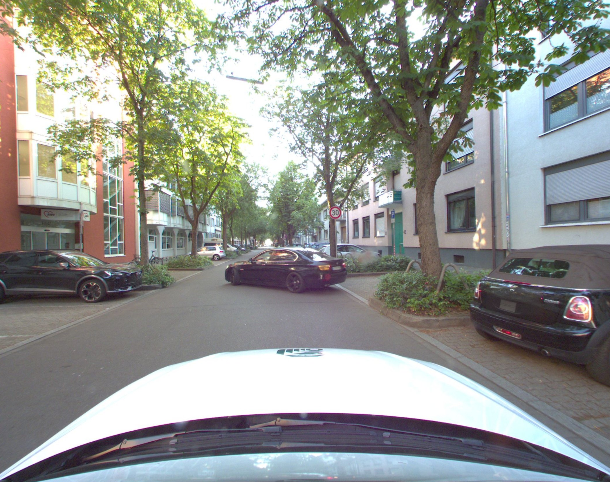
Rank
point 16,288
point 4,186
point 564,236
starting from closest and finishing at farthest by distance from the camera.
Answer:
point 16,288, point 564,236, point 4,186

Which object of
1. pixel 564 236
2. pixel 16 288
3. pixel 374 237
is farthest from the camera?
pixel 374 237

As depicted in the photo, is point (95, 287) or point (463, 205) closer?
point (95, 287)

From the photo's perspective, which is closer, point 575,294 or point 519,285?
point 575,294

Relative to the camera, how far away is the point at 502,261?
4213 mm

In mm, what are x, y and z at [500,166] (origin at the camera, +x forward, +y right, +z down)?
(11216, 7575, -2856)

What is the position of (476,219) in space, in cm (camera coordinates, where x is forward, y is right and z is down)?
(1249, 740, -91)

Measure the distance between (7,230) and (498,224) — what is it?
66.1ft

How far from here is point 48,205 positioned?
1252cm

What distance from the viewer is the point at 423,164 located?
588 centimetres

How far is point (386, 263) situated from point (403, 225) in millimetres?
6800

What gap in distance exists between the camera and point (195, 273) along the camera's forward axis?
53.0 ft

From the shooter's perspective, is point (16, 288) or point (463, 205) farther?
point (463, 205)

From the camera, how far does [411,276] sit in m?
6.04

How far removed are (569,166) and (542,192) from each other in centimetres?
103

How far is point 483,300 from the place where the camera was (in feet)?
13.2

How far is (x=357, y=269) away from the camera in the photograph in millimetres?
12938

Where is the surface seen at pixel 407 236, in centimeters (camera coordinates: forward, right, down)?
(1862, 667, -25)

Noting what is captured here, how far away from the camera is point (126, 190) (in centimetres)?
2153

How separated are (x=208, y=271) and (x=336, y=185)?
9.12 metres

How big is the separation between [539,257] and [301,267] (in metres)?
5.96

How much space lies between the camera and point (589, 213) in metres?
8.44

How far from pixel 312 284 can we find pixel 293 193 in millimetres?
28321
